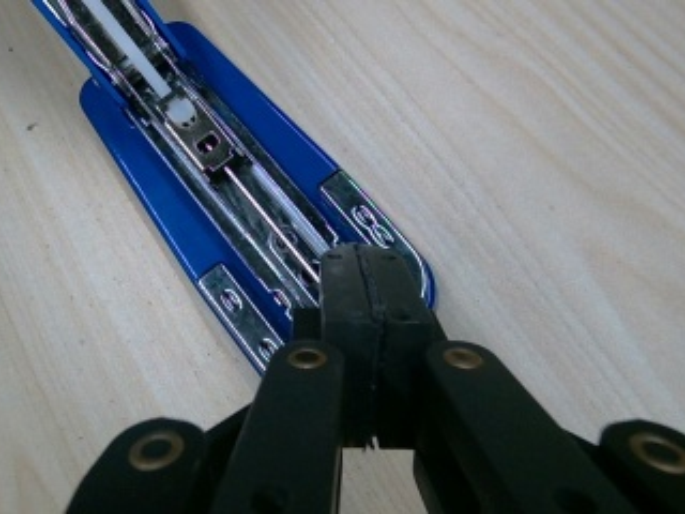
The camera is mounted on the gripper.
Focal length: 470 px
[INFO] farther object (the spot at (x=37, y=388) | the spot at (x=339, y=330)): The spot at (x=37, y=388)
[INFO] farther object (the spot at (x=407, y=461) | the spot at (x=112, y=103)): The spot at (x=112, y=103)
[INFO] depth at the spot at (x=142, y=93): 15.1 centimetres
[INFO] camera range to the spot at (x=240, y=303): 13.7 centimetres
[INFO] point-to-point distance the spot at (x=142, y=93)–the spot at (x=37, y=388): 10.0 centimetres
